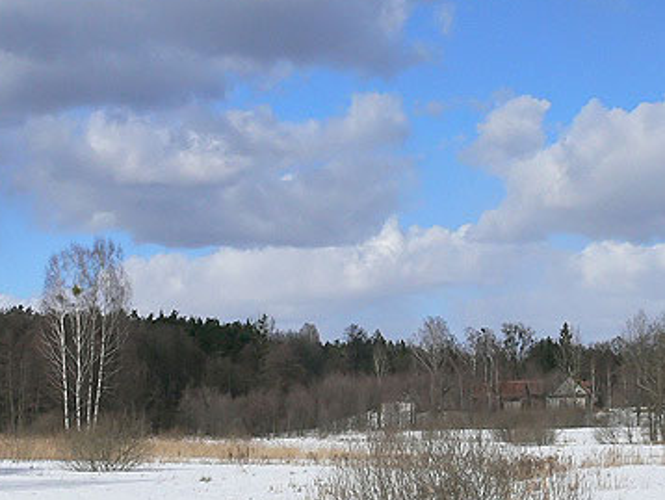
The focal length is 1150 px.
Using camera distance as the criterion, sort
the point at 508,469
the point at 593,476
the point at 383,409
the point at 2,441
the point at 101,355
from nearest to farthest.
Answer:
the point at 508,469 < the point at 383,409 < the point at 593,476 < the point at 2,441 < the point at 101,355

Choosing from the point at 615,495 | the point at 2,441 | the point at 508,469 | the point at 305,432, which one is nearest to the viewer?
the point at 508,469

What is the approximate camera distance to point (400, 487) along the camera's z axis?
54.4ft

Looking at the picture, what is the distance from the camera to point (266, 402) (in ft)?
254

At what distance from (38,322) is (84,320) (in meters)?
12.6

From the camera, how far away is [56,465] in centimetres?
4262

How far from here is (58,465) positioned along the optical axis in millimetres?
42620

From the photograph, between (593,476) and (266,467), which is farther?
(266,467)

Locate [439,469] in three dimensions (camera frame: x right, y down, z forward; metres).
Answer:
(1.52, 3.10, 16.58)

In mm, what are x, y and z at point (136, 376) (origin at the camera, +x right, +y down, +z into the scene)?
(-12844, 8236, 76615)

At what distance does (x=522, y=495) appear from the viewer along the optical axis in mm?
17197

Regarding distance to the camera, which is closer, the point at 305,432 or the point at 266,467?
the point at 266,467

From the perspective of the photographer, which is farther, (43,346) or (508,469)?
(43,346)

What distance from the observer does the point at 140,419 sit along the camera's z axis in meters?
42.7

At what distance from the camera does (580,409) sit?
253ft

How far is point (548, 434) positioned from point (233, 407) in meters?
30.5

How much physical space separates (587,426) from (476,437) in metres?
56.6

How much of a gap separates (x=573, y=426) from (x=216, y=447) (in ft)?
89.5

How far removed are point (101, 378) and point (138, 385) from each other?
1734cm

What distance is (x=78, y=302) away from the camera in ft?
207

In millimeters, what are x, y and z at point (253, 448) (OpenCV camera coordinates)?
(-3354, 8434, 49929)

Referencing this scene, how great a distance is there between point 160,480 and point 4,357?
4842 centimetres

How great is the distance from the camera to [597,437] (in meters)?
58.6
